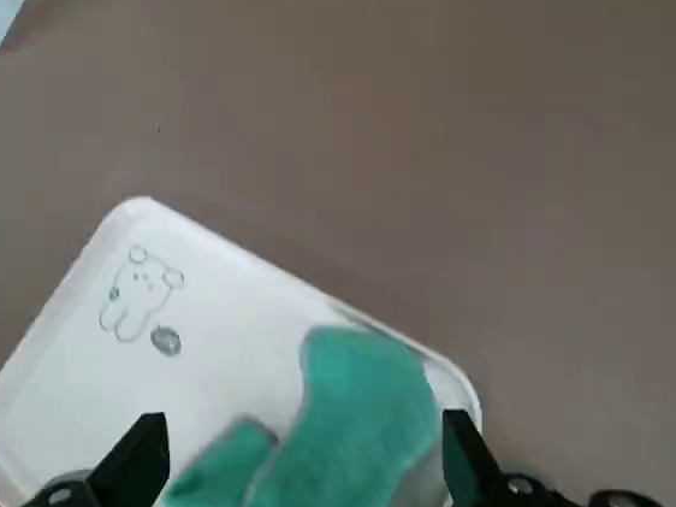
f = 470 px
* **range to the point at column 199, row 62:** 40 centimeters
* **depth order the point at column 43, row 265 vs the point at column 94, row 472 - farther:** The point at column 43, row 265
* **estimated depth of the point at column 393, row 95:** 33 centimeters
